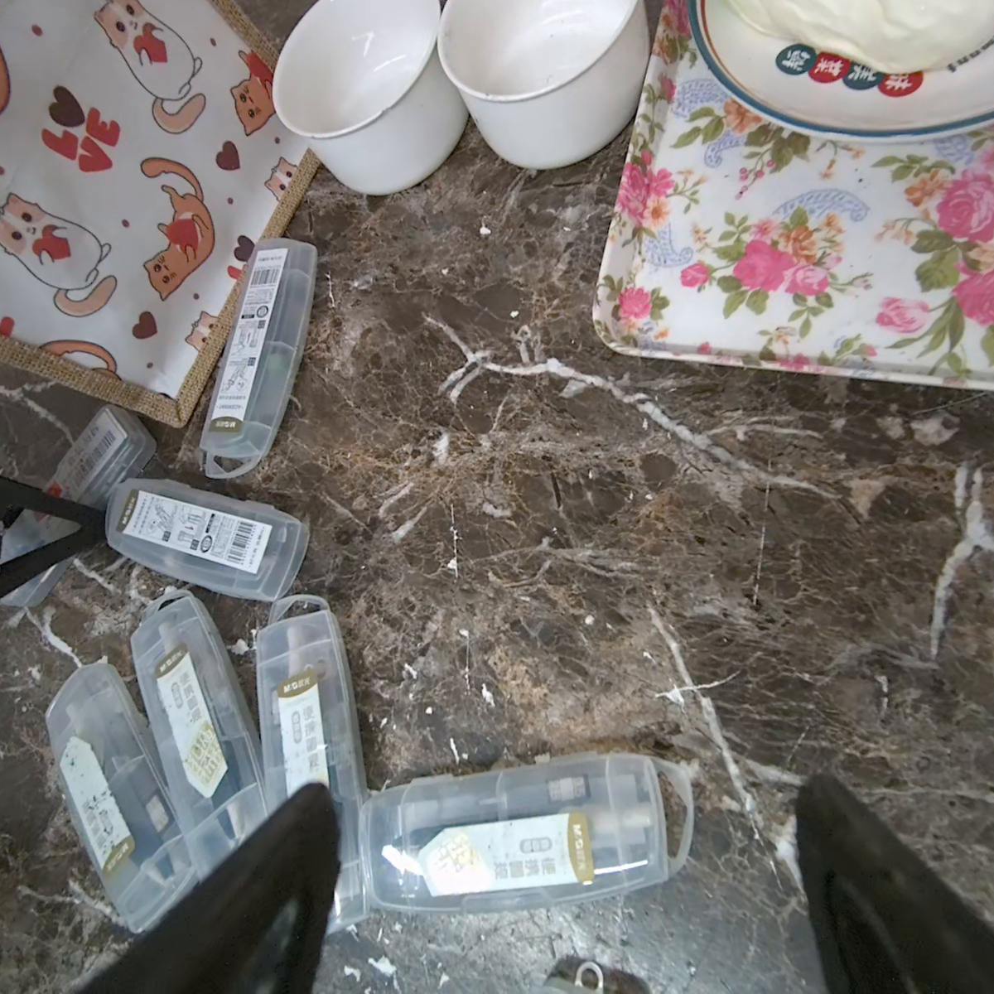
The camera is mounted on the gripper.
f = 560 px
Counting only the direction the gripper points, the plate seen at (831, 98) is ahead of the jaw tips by 24.8 cm.
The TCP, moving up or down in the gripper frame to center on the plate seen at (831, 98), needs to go 12.5 cm up.
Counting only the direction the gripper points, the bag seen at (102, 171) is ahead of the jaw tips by 25.2 cm.
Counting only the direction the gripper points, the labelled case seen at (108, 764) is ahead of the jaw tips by 13.3 cm.
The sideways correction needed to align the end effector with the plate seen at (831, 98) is 12.1 cm to the right.
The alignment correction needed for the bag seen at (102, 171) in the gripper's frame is 23.5 cm to the left and 9.8 cm up.
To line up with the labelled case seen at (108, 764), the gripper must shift left.
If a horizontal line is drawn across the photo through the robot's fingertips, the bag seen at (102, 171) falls above it.
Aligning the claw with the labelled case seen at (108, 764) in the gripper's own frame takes 23.6 cm to the left and 15.5 cm down.
